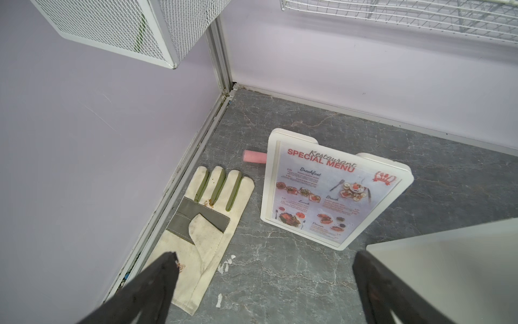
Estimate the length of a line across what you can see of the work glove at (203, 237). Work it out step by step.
Real span ≈ 13.2 cm
Endpoints: (170, 221), (226, 248)
Apparent span = sqrt((226 - 170)^2 + (248 - 221)^2) = 62 px
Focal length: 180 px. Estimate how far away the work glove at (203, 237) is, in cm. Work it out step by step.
Depth = focal length * real span / apparent span = 180 * 13.2 / 62 = 38.3 cm
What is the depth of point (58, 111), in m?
0.24
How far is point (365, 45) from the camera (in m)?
0.40
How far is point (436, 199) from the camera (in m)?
0.39
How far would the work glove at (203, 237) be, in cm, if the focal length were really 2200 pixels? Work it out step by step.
Depth = focal length * real span / apparent span = 2200 * 13.2 / 62 = 468.4 cm
